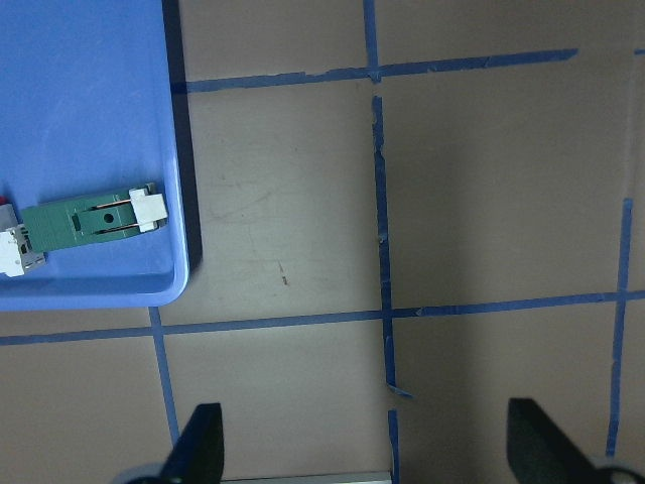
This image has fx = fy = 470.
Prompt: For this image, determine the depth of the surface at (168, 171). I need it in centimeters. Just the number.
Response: 41.9

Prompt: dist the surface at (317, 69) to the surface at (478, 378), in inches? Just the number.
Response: 13.9

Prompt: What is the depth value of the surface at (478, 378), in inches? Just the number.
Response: 19.6

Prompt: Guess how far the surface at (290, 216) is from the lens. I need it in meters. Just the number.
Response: 0.458

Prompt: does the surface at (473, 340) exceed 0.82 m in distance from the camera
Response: no

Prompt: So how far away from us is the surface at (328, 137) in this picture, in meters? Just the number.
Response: 0.440

